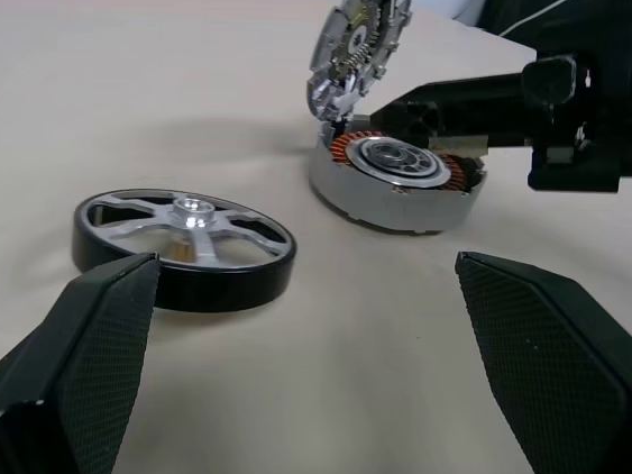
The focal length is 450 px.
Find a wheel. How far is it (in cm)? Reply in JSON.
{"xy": [184, 251], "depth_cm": 15.4}
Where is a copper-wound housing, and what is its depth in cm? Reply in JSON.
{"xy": [397, 179], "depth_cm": 22.8}
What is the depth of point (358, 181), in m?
0.221
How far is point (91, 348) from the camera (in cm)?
6.5
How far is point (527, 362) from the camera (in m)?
0.076
